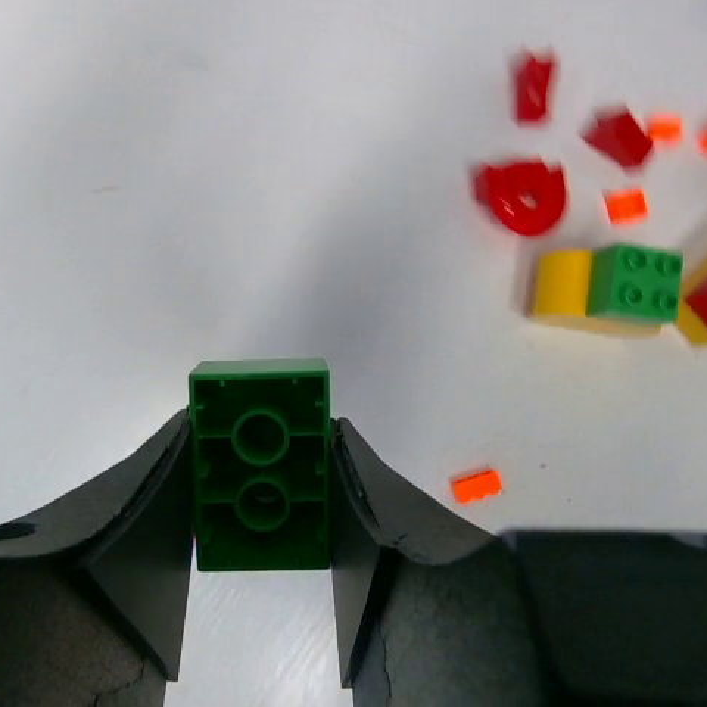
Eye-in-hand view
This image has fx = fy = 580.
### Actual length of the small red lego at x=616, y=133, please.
Approx. 4 centimetres.

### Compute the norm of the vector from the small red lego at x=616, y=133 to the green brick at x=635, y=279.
Approx. 10 centimetres.

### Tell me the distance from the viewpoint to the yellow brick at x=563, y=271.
Approx. 29 centimetres.

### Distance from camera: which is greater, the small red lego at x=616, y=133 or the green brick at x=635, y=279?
The small red lego.

